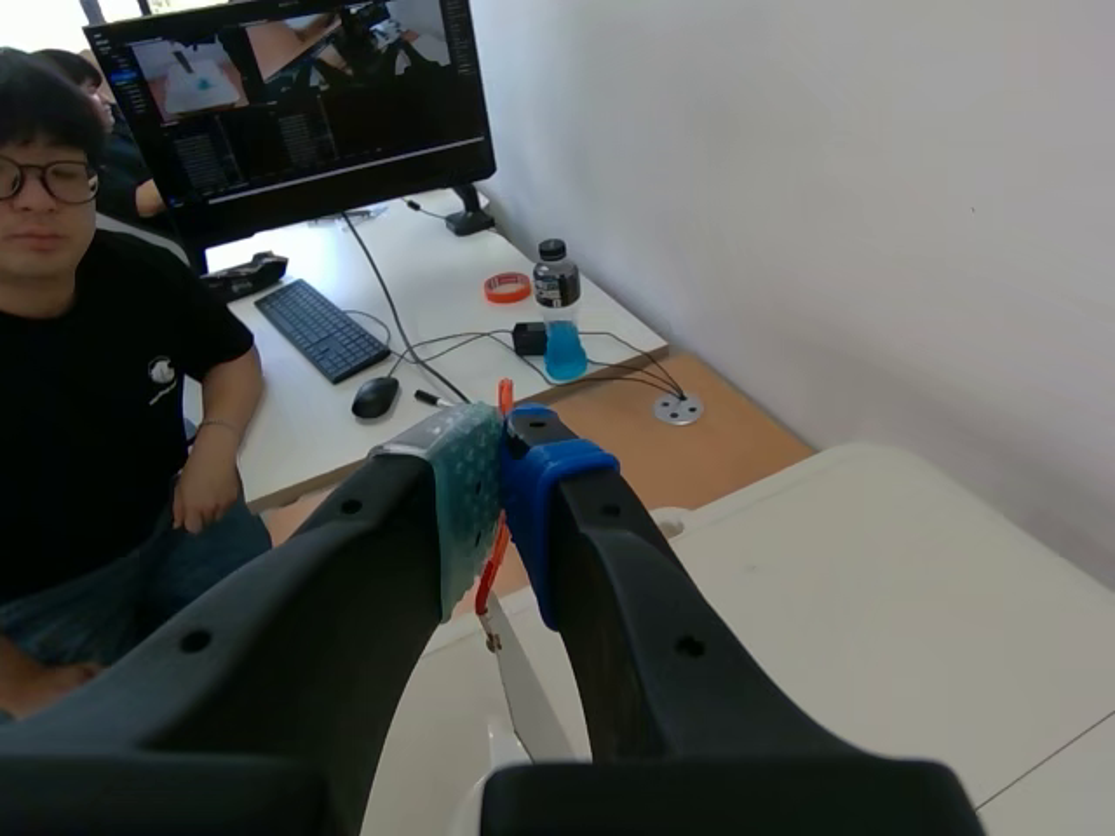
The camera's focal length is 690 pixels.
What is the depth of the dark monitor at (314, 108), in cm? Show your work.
Real span ≈ 59.7 cm
Opposite edges: (135, 138), (479, 81)
Apparent span = √((479 − 135)² + (138 − 81)²) = 349 px
Depth = focal length × real span ÷ apparent span = 690 × 59.7 ÷ 349 = 118.0 cm
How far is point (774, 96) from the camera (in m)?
0.774
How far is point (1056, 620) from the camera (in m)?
0.459
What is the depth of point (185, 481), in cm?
97.6
